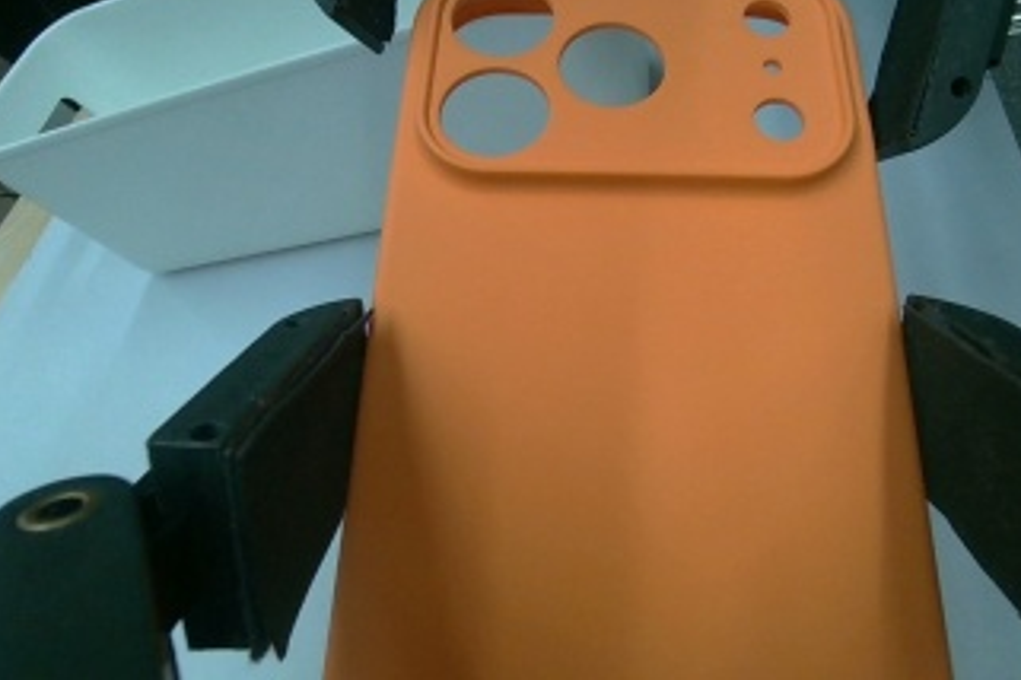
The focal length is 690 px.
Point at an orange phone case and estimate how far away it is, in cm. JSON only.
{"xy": [637, 494], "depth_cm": 8.1}
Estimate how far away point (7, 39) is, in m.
1.20
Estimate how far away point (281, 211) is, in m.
0.29
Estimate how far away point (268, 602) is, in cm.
6.3
